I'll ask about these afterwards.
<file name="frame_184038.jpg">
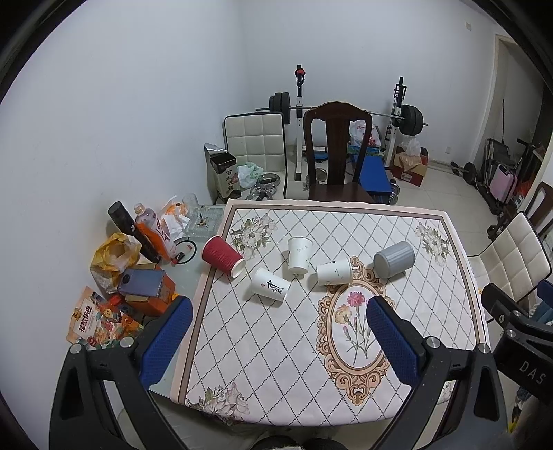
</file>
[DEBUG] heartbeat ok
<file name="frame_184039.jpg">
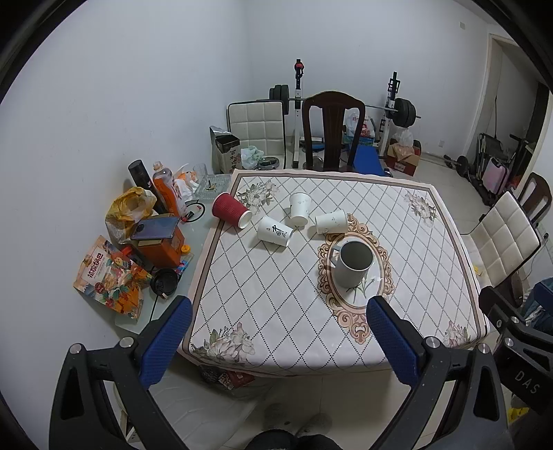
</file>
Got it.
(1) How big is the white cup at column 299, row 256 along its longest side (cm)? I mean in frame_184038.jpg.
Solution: 11 cm
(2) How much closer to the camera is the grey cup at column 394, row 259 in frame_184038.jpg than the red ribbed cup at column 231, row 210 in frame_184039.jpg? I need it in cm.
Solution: 13 cm
